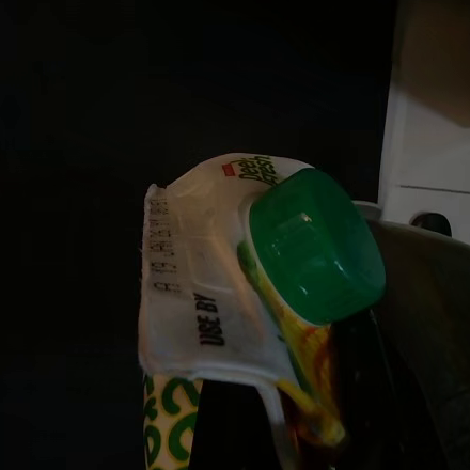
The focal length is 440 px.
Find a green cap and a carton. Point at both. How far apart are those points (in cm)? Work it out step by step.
Green cap: pixel (312, 247), depth: about 6.7 cm
Carton: pixel (213, 314), depth: about 6.5 cm
Offset in the image plane: about 1.8 cm
Depth offset = 6.7 - 6.5 = 0.2 cm
Distance = sqrt(offset in the image plane^2 + depth offset^2) = sqrt(1.8^2 + 0.2^2) = 1.8 cm
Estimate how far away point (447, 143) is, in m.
0.60
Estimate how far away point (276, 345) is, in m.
0.07
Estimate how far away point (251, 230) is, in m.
0.07
